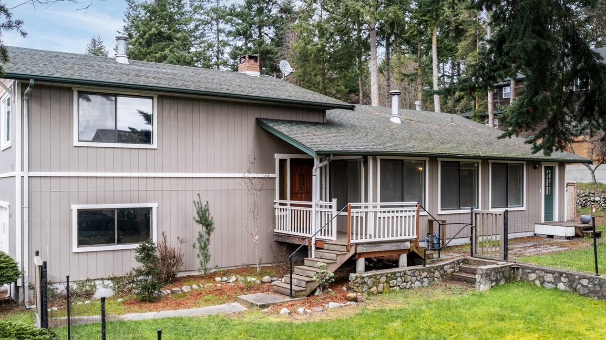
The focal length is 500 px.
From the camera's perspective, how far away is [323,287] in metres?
10.5

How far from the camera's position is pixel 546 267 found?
421 inches

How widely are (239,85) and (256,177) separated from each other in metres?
2.59

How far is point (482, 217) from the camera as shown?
1269 centimetres

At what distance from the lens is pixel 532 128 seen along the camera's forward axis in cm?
768

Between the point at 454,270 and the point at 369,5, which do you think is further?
the point at 369,5

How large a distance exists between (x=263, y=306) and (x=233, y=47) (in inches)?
1037

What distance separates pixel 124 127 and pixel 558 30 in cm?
871

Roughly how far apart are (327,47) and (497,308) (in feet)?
62.8

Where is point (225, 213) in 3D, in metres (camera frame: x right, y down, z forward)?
(-1.92, 1.09, 12.46)

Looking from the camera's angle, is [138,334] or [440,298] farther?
[440,298]

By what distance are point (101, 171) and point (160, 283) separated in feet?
9.09

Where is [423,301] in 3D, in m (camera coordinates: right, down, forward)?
(2.35, 2.55, 9.71)

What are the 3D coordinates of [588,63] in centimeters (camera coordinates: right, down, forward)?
(378, -141, 669)

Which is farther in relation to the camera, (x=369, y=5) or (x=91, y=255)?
(x=369, y=5)

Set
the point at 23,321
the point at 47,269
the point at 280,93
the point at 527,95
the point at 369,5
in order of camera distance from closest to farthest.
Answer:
the point at 527,95 < the point at 23,321 < the point at 47,269 < the point at 280,93 < the point at 369,5

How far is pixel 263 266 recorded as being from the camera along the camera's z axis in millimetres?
12841

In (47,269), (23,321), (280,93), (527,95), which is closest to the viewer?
(527,95)

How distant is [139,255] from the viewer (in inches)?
427

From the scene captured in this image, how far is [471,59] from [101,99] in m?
22.4

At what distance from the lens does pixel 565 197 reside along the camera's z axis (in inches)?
717

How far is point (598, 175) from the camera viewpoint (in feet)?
81.4

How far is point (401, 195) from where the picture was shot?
45.2 ft
